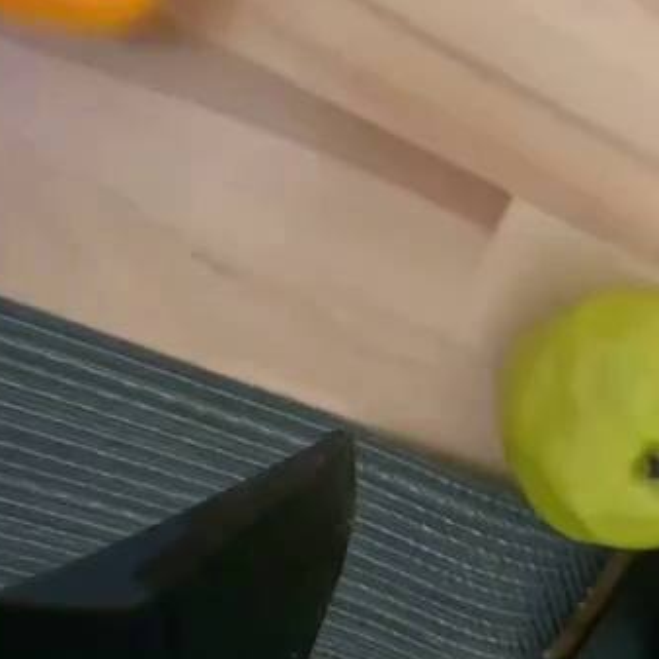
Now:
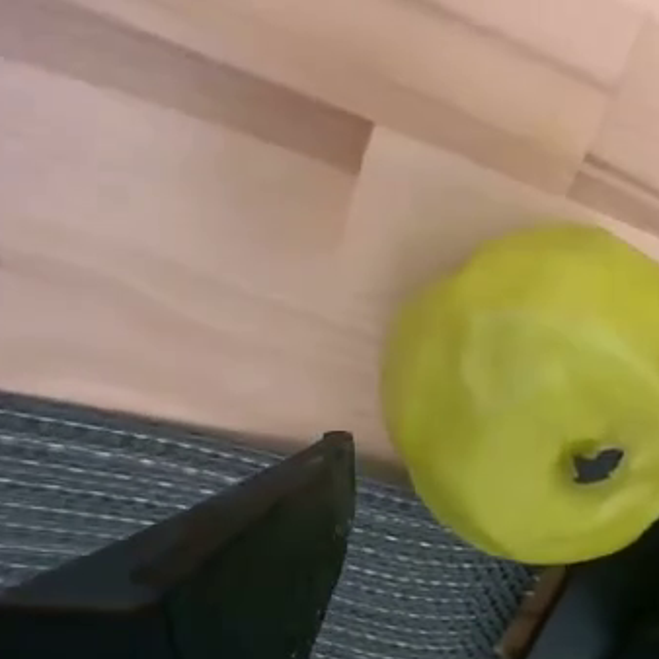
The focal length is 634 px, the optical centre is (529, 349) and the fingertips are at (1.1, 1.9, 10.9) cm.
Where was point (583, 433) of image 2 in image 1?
[658, 438]
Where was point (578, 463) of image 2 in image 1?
[652, 461]
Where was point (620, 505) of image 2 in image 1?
out of view
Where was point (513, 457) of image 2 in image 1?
[604, 450]
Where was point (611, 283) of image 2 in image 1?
out of view
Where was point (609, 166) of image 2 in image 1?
out of view
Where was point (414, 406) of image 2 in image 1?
[531, 405]
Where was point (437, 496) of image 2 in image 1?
[538, 485]
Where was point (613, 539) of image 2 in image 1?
out of view
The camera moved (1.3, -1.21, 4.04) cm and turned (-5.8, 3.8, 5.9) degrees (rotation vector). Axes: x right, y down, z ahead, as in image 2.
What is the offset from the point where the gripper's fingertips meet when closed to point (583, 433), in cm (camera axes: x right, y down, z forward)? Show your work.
Match in image 1: (658, 438)
Lens distortion: small
Without the rotation = (658, 438) rotated by (5.8, -3.8, -5.9) degrees = (619, 361)
Shift in y = 361 − 433 = -72 px
Pixels from centre = 361 − 349 = 12 px
Depth = (focal length × move down − pixels from centre × move ahead) / shift = (634 × (-1.21) − 12 × 4.04) / (-72) = (-767.14 − 48.48) / (-72) = -815.62 / (-72) = 11.3 cm
Right of the camera = (x − centre x) × depth / focal length = (583 − 529) × 11.3 / 634 = 1.0 cm
Down from the camera = (y − centre y) × depth / focal length = (433 − 349) × 11.3 / 634 = 1.5 cm
From the fingertips = (right, down, depth) − fingertips = (1.0, 1.5, 11.3) − (1.1, 1.9, 10.9) = (-0.1, -0.4, 0.4) cm
Would closing now pinch that exact spot? yes
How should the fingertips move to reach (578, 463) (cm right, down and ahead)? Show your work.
Match in image 1: (652, 461)
Lens distortion: small
Without the rotation = (652, 461) rotated by (5.8, -3.8, -5.9) degrees = (615, 384)
Shift in y = 384 − 463 = -79 px
Pixels from centre = 384 − 349 = 35 px
Depth = (focal length × move down − pixels from centre × move ahead) / shift = (634 × (-1.21) − 35 × 4.04) / (-79) = (-767.14 − 141.4) / (-79) = -908.54 / (-79) = 11.5 cm
Right of the camera = (x − centre x) × depth / focal length = (578 − 529) × 11.5 / 634 = 0.9 cm
Down from the camera = (y − centre y) × depth / focal length = (463 − 349) × 11.5 / 634 = 2.1 cm
From the fingertips = (right, down, depth) − fingertips = (0.9, 2.1, 11.5) − (1.1, 1.9, 10.9) = (-0.2, 0.2, 0.6) cm
Would closing now pinch that exact spot? yes
